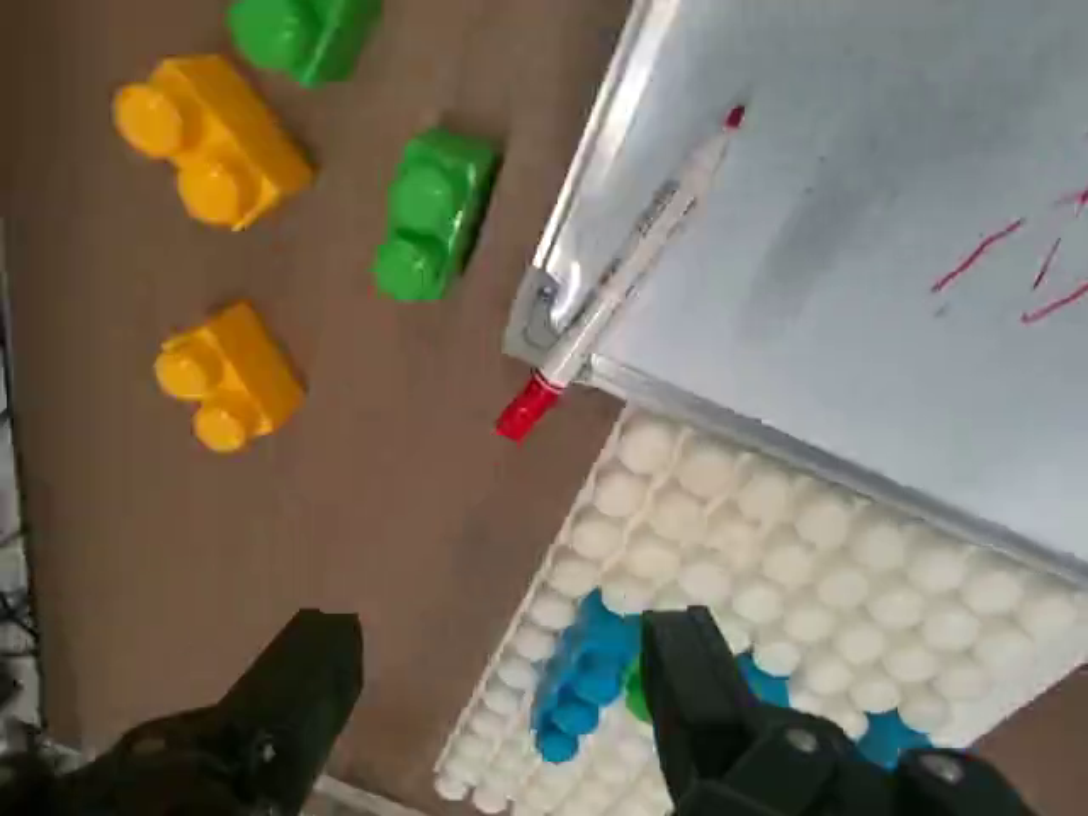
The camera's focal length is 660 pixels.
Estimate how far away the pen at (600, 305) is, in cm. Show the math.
Actual size ≈ 17.1 cm
Endpoints: (508, 438), (740, 106)
Size in the image = √((740 - 508)² + (438 - 106)²) = 405 px
Depth = focal length · actual size / size in the image = 660 · 17.1 / 405 = 27.9 cm
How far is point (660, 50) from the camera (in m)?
0.238
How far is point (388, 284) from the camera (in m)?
0.268
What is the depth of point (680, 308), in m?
0.285
